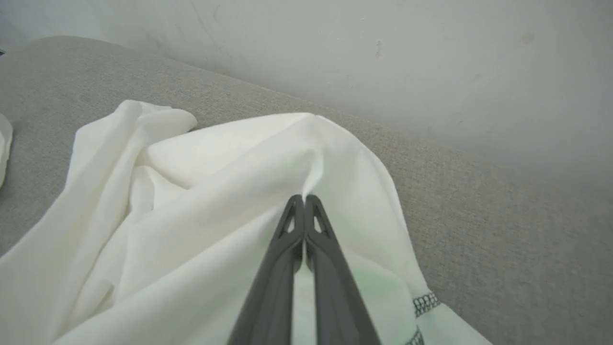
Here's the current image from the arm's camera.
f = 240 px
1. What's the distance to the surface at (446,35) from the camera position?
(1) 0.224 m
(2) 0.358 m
1
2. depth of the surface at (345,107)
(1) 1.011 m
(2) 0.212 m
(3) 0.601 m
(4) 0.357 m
4
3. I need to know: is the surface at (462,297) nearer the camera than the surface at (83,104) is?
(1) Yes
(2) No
1
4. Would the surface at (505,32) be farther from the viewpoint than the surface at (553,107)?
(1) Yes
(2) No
2
